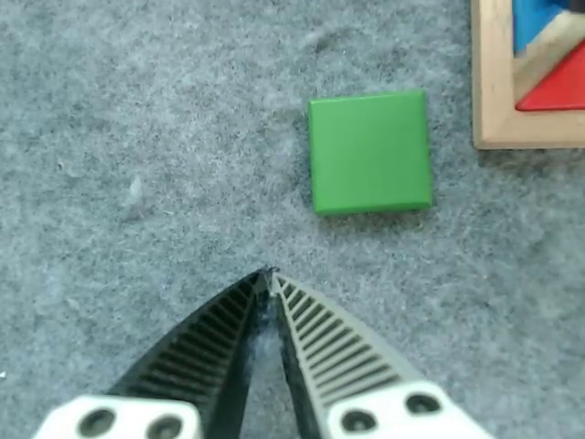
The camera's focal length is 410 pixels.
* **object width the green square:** 35 mm
